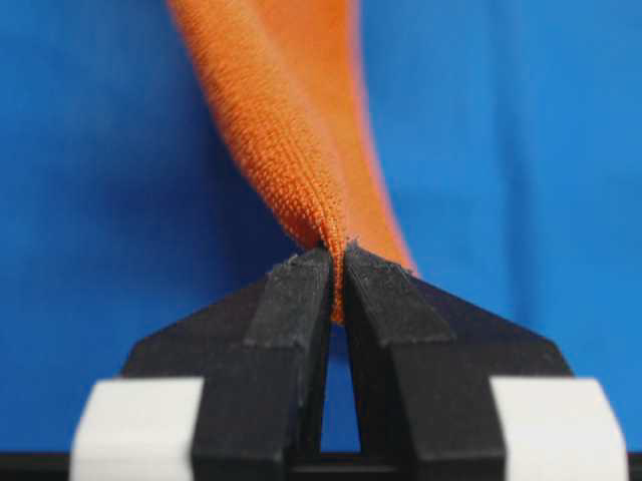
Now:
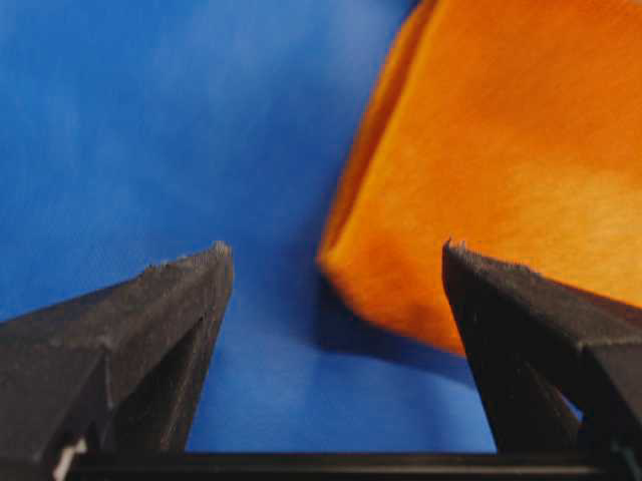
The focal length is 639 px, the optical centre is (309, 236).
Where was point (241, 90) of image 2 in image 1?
out of view
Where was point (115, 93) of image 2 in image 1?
out of view
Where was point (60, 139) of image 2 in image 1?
out of view
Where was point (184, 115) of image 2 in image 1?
out of view
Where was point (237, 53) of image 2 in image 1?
out of view
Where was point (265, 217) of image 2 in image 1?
out of view
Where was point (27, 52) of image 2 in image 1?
out of view
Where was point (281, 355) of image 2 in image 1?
out of view
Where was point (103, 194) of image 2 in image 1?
out of view
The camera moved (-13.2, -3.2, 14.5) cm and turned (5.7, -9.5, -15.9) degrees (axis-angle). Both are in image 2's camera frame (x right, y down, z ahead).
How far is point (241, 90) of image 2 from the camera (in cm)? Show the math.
Same point in image 1: out of view, so can't triangulate
Depth: about 21.8 cm
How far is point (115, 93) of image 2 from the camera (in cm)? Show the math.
Same point in image 1: out of view, so can't triangulate
Depth: about 22.0 cm
